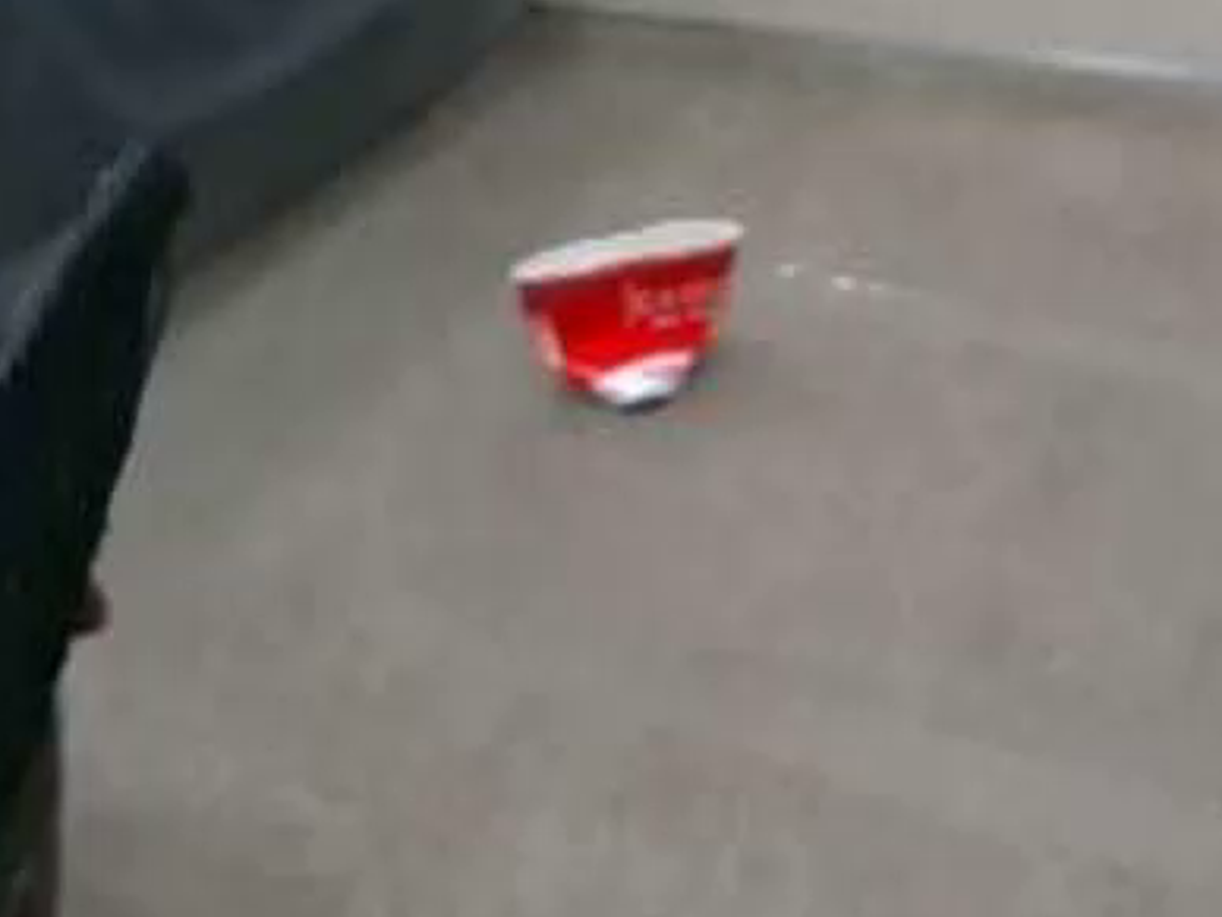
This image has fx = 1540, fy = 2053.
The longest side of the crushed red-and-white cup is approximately 12.9 centimeters.
